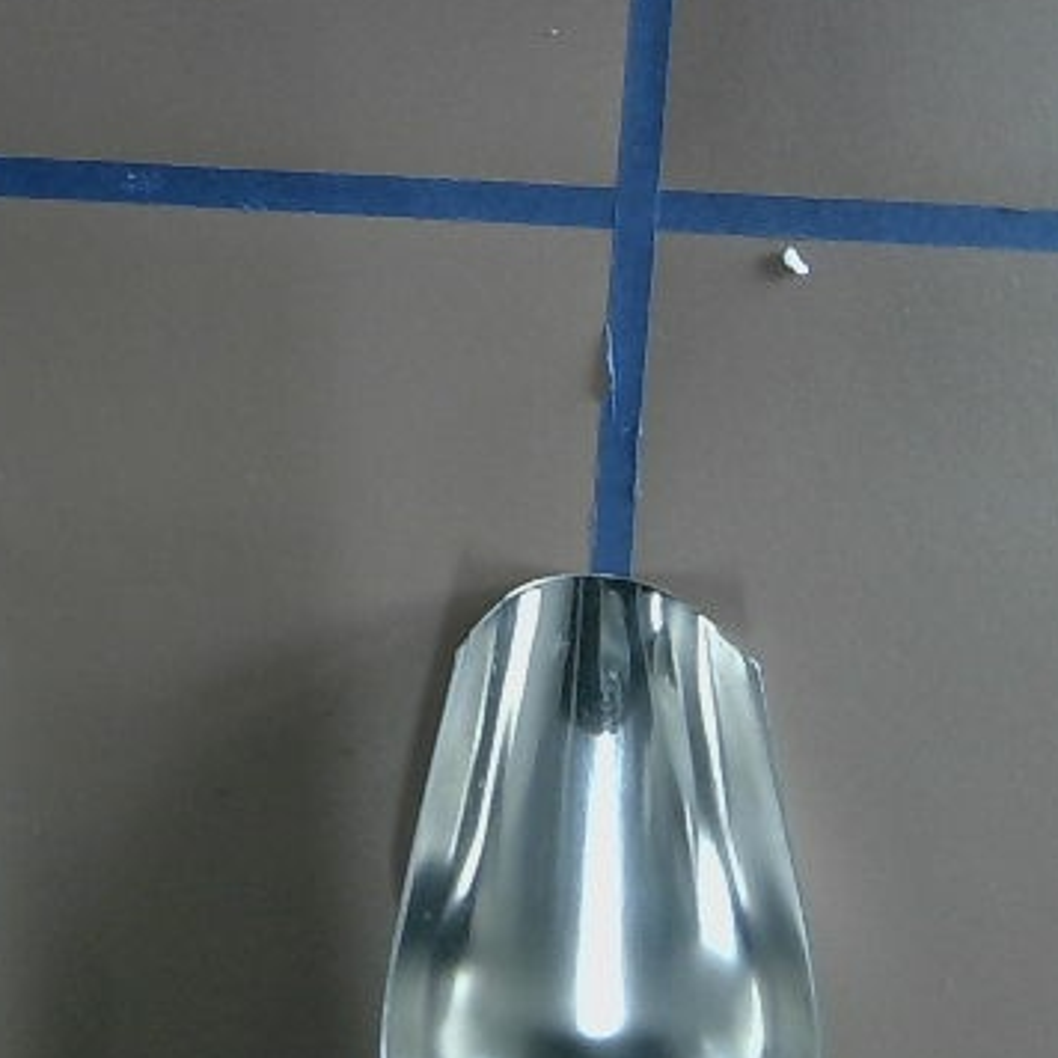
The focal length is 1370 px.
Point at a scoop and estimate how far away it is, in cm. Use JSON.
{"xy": [601, 907], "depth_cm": 31.4}
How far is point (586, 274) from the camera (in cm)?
33.5
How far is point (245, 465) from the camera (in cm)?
34.3
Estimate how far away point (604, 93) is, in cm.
33.2
